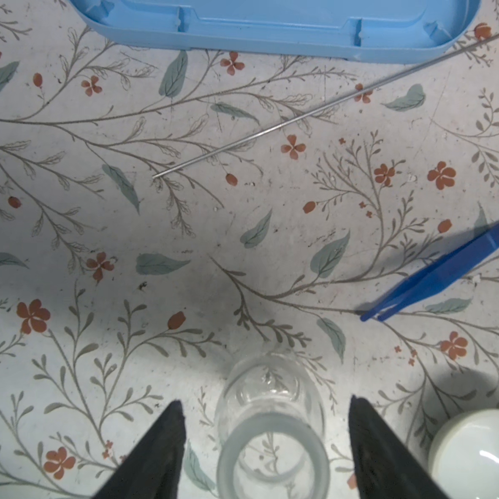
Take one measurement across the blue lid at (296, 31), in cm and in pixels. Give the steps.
Real size: about 21.7 cm
Opposite edges: (96, 31), (464, 31)
Size in the image = 464 - 96 = 368 px
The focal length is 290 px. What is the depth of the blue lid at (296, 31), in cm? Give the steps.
Depth = focal length * real size / size in the image = 290 * 21.7 / 368 = 17.1 cm
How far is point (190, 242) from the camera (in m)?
0.169
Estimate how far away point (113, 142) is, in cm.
17.2
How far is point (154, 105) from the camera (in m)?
0.174
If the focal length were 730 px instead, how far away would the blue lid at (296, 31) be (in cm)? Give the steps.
Depth = focal length * real size / size in the image = 730 * 21.7 / 368 = 43.0 cm
